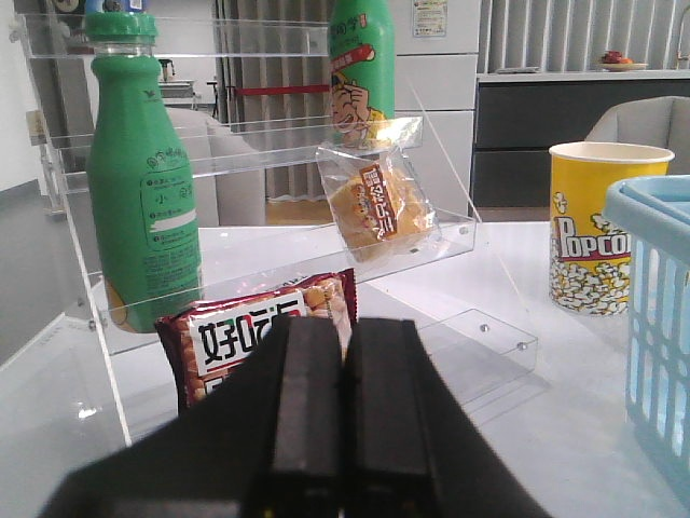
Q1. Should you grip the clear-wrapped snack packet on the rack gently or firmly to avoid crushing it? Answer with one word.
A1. Gently

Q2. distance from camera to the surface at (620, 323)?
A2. Roughly 573 mm from the viewpoint.

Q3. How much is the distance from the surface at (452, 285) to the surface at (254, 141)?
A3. Approximately 348 mm.

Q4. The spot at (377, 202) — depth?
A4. That's 455 mm.

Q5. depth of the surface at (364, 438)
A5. 76 mm.

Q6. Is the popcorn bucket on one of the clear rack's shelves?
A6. No, the popcorn bucket is on the white table to the right of the rack.

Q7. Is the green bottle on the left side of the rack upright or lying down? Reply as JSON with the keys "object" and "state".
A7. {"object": "green bottle on the left", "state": "upright"}

